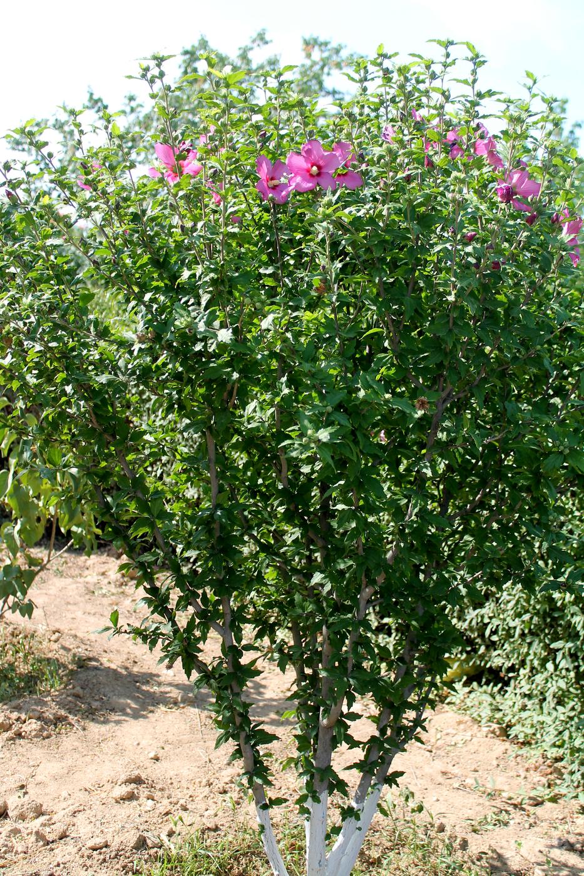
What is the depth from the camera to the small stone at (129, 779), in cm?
326.0
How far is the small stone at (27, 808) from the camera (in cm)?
294.9
